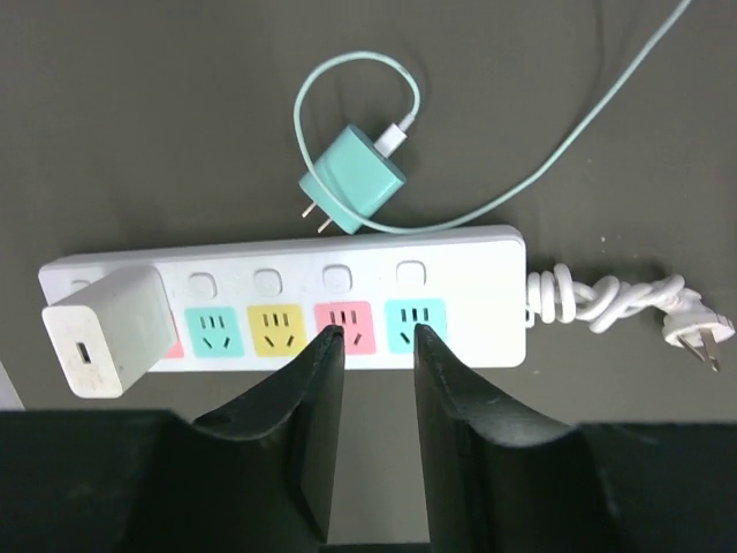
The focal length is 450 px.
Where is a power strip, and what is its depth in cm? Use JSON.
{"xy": [249, 304], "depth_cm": 27.1}
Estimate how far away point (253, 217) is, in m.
0.284
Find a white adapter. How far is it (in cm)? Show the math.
Pixel: (111, 328)
Edge pixels: (94, 283), (135, 380)
Size in the image = √((135 - 94)² + (380 - 283)²) = 105 px
Physical size ≈ 5.8 cm
Distance from the camera = focal length · physical size / size in the image = 450 · 5.8 / 105 = 24.9 cm
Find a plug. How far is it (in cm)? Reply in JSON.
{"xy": [354, 167], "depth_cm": 23.7}
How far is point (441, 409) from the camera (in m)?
0.082
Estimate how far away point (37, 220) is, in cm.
30.9
